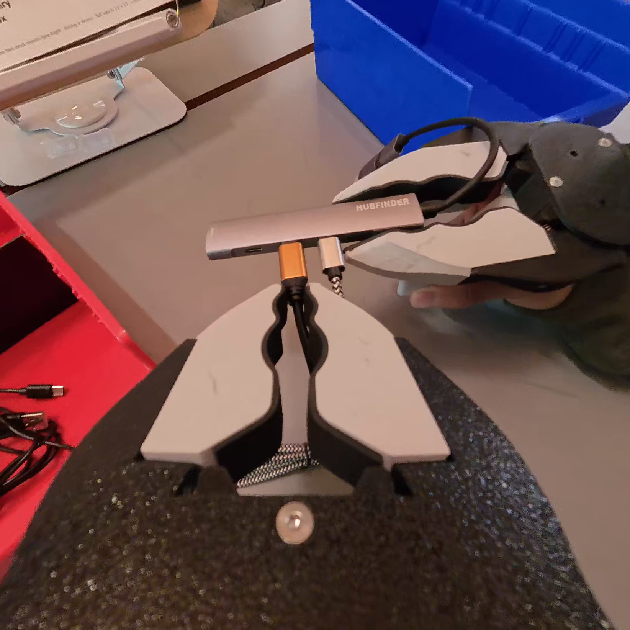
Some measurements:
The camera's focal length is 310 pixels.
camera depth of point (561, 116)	291 mm.
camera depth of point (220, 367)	82 mm.
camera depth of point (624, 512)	198 mm.
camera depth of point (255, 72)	432 mm.
